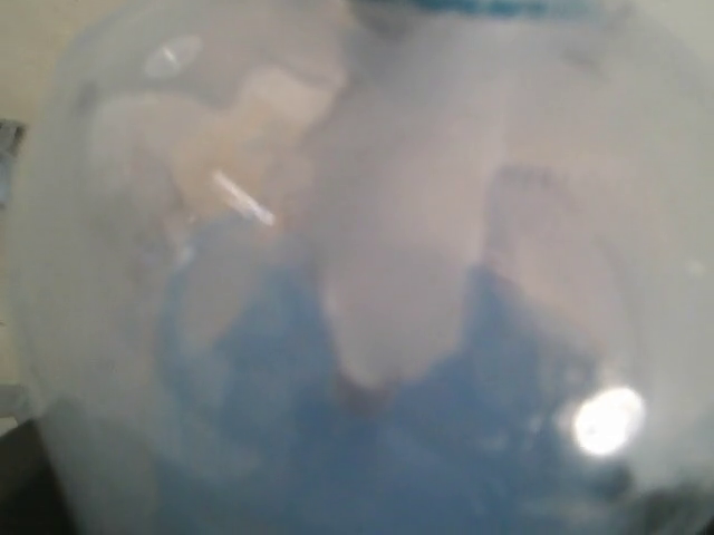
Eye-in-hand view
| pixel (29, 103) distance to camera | 10.8in. |
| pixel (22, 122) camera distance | 10.3in. |
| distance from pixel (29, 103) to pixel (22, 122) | 0.6in. |
